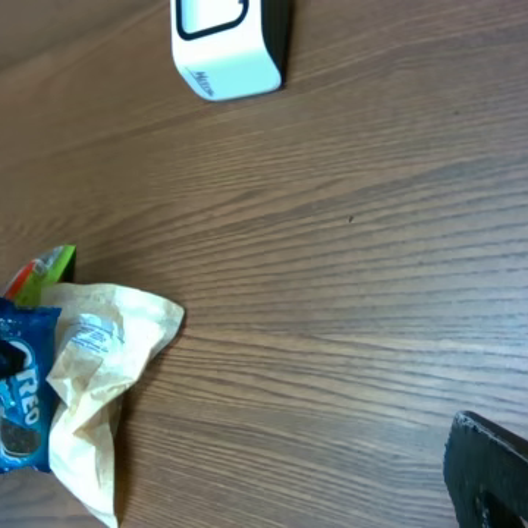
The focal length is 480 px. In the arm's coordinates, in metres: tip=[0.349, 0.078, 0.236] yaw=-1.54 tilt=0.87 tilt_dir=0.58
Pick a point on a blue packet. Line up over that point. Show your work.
Blue packet: pixel (19, 324)
Where the gripper would land: (425, 412)
Offset right in the image ≈ -0.273 m
Offset up in the image ≈ 0.063 m
Image right, in the arm's axes = (cos(yaw), sin(yaw)) = (cos(-1.54), sin(-1.54)) = (0.031, -1.000)
Image up, in the arm's axes = (-sin(yaw), cos(yaw)) = (1.000, 0.031)
Move = offset right · image right + offset up · image up = -0.273 · (0.031, -1.000) + 0.063 · (1.000, 0.031) = (0.055, 0.275) m
Target = tip + move = (0.349, 0.078) + (0.055, 0.275) = (0.404, 0.353) m
Length of the move = √(0.055² + 0.275²) = 0.280 m
Already lined up (within 0.02 m)? 0.280 ≥ 0.02, so no
